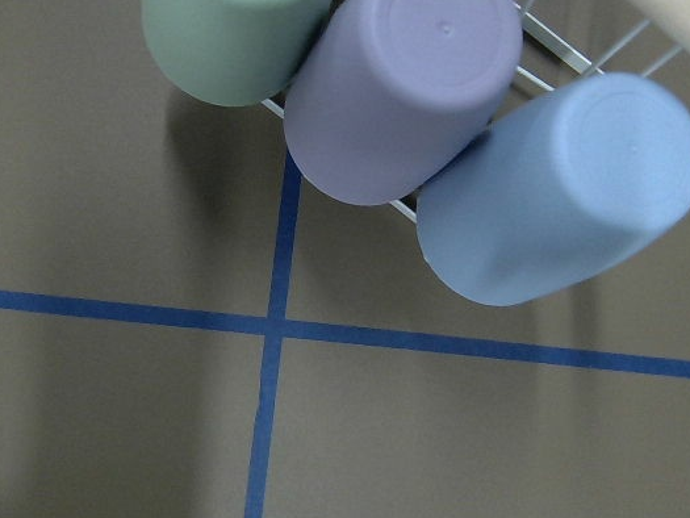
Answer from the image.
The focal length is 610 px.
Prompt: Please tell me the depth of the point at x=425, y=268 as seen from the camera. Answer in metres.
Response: Roughly 0.343 metres

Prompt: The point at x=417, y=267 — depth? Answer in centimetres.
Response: Roughly 34.3 centimetres

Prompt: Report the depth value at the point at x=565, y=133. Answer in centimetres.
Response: Roughly 18.8 centimetres

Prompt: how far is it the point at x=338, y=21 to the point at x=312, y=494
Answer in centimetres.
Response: Roughly 24.8 centimetres

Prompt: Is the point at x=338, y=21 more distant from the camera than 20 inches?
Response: No

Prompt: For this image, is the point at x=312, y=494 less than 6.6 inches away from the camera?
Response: No

